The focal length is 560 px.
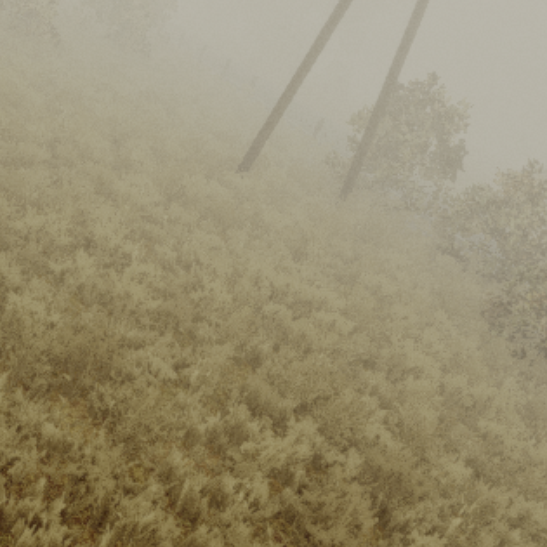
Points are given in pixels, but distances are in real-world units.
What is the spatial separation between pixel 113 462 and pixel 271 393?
2.45 m

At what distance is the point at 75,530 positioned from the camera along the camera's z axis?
11.4 feet

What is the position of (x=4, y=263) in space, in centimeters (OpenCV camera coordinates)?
(-260, -11, 500)

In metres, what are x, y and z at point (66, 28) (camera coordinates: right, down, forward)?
(-7.68, -9.00, 19.82)

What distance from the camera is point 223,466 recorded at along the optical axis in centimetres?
505

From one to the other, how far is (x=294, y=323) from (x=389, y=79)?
9.45 metres

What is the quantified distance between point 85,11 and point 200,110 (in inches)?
483

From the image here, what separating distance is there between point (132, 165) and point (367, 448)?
712 cm

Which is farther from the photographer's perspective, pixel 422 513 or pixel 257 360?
pixel 257 360

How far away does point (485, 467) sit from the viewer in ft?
23.6

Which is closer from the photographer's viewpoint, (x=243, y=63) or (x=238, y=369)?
(x=238, y=369)

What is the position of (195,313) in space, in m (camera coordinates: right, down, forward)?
(-1.01, 0.50, 6.84)

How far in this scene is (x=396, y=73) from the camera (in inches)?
564

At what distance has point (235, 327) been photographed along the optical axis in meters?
6.46

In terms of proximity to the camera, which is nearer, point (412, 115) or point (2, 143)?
point (2, 143)

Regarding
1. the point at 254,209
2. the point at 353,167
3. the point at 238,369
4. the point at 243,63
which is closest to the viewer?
the point at 238,369

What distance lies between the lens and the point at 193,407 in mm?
5254

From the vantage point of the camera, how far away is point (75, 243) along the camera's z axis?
6696mm

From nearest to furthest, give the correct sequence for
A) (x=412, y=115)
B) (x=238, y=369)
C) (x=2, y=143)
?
(x=238, y=369) < (x=2, y=143) < (x=412, y=115)

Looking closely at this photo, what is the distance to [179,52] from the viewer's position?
27.5m

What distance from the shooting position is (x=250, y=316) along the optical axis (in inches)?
252
